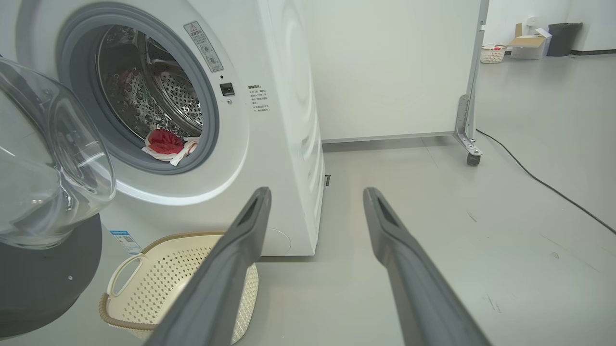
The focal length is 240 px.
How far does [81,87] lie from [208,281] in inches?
23.87

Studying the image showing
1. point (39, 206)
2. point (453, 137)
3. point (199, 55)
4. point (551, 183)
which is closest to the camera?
point (39, 206)

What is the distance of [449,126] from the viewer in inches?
34.82

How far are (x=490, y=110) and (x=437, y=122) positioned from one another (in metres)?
0.573

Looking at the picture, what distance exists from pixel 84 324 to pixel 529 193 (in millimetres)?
1225

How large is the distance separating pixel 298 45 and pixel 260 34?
0.251 m

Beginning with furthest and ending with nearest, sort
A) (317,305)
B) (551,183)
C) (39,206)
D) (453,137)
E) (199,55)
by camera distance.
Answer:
(453,137) → (551,183) → (317,305) → (199,55) → (39,206)

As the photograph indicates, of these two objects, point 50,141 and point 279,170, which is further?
point 279,170

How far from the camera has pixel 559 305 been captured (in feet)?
1.342

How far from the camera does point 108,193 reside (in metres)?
0.342

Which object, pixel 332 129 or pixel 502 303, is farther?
pixel 332 129

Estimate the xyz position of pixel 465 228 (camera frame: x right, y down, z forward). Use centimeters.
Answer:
(40.6, 9.7, 60.1)

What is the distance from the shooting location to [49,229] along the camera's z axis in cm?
27.9

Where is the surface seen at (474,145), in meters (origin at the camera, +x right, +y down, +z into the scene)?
(0.588, -0.161, 0.824)

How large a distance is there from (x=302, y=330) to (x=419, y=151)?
82.5 centimetres

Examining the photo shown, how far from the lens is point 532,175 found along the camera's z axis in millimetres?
720

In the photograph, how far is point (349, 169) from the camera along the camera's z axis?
0.948m

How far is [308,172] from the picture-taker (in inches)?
22.17

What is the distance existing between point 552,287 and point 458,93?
0.651 m

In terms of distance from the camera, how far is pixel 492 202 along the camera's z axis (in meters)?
0.659

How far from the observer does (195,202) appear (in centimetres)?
53.1

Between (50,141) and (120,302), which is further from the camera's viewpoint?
(120,302)

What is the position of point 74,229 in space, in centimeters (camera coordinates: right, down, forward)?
(-33.2, 5.5, 32.7)
